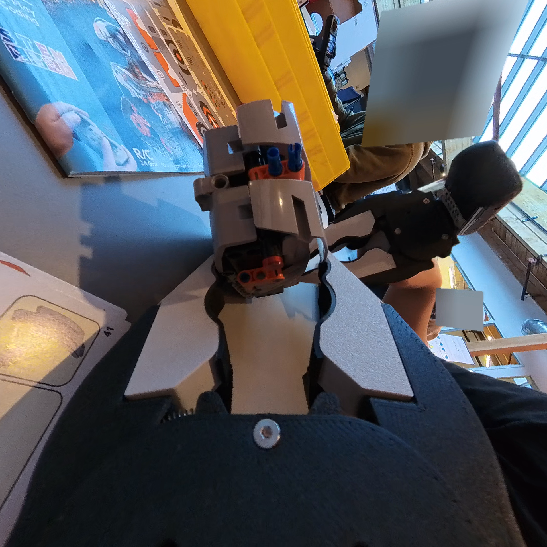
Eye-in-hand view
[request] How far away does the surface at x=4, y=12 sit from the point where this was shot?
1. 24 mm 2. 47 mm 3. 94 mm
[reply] 3
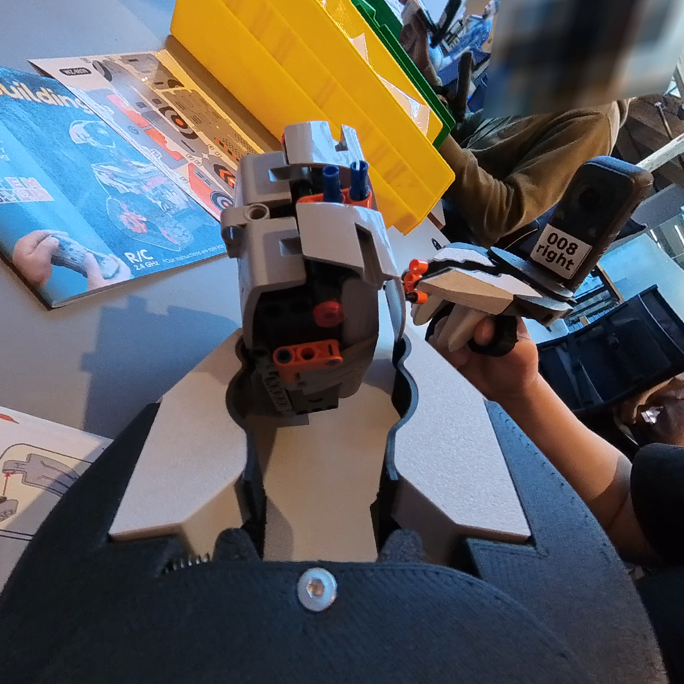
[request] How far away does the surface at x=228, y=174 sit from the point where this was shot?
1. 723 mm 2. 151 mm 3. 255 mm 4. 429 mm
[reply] 3
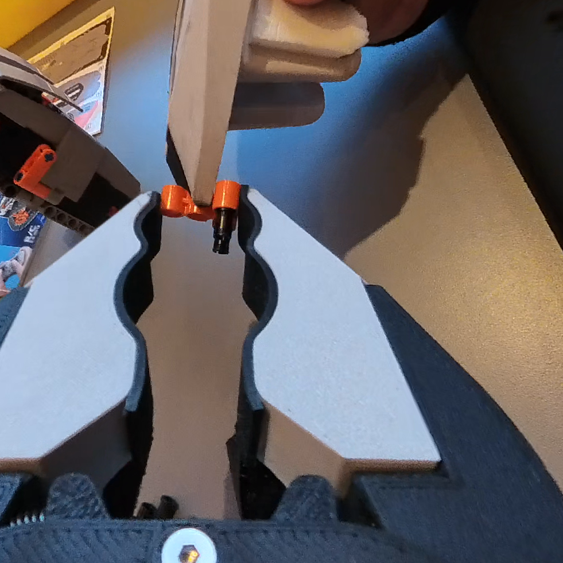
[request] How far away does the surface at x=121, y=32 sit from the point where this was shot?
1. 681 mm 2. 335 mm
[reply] 2
